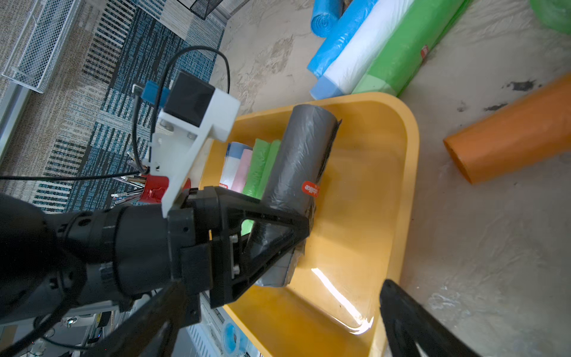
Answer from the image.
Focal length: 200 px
point (216, 32) rearward offset from point (415, 250) - 603 millimeters.
point (488, 336) depth estimate - 148 millimeters.
farthest of point (400, 340) and point (230, 283) - Point (230, 283).
